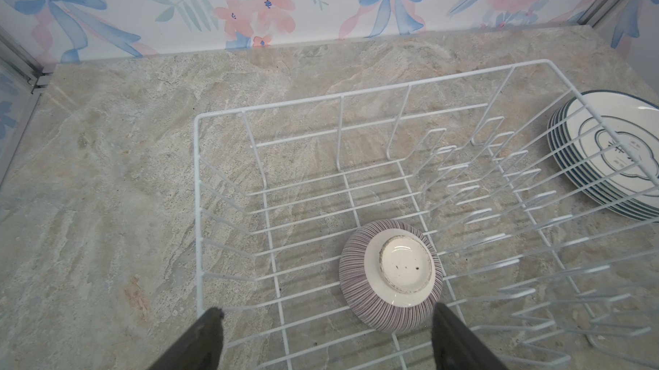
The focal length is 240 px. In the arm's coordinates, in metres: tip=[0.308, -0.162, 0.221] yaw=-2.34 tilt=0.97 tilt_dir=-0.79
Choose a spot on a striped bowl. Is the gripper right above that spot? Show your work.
Striped bowl: at (391, 302)
Spot straight below the gripper: (313, 324)
Offset right in the picture ≈ 0.072 m
Offset up in the picture ≈ 0.015 m
Picture right, in the arm's axes = (cos(yaw), sin(yaw)) = (cos(-2.34), sin(-2.34)) = (-0.696, -0.718)
Picture up, in the arm's axes = (-sin(yaw), cos(yaw)) = (0.718, -0.696)
Move = offset right × picture right + offset up × picture up = 0.072 × (-0.696, -0.718) + 0.015 × (0.718, -0.696) = (-0.039, -0.062) m
Goal = tip + move = (0.308, -0.162) + (-0.039, -0.062) = (0.269, -0.224) m
Length of the move = √((-0.039)² + (-0.062)²) = 0.073 m
Lined up (within 0.02 m)? 0.073 ≥ 0.02, so no
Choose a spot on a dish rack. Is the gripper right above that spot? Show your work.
Dish rack: at (432, 154)
Spot straight below the gripper: (313, 324)
Offset right in the picture ≈ 0.187 m
Offset up in the picture ≈ 0.218 m
Picture right, in the arm's axes = (cos(yaw), sin(yaw)) = (cos(-2.34), sin(-2.34)) = (-0.696, -0.718)
Picture up, in the arm's axes = (-sin(yaw), cos(yaw)) = (0.718, -0.696)
Move = offset right × picture right + offset up × picture up = 0.187 × (-0.696, -0.718) + 0.218 × (0.718, -0.696) = (0.026, -0.286) m
Goal = tip + move = (0.308, -0.162) + (0.026, -0.286) = (0.334, -0.448) m
Length of the move = √(0.026² + (-0.286)²) = 0.287 m
Lined up (within 0.02 m)? 0.287 ≥ 0.02, so no
